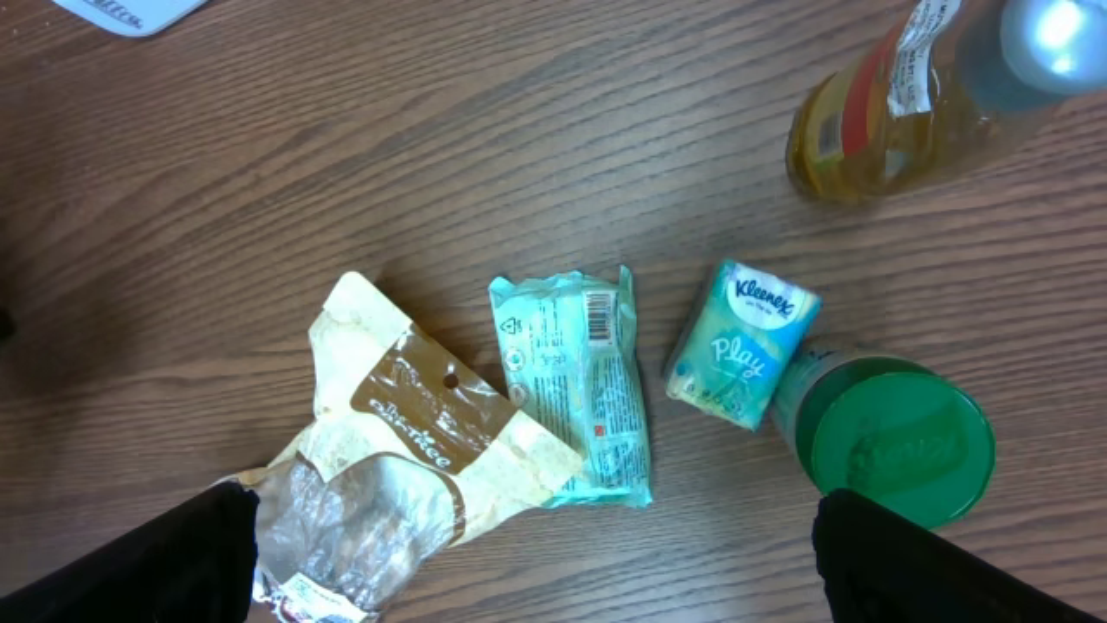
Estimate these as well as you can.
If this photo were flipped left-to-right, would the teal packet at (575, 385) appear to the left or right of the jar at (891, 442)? right
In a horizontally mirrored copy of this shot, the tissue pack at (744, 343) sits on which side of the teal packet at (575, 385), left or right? left
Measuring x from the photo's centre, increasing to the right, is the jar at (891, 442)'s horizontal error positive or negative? positive
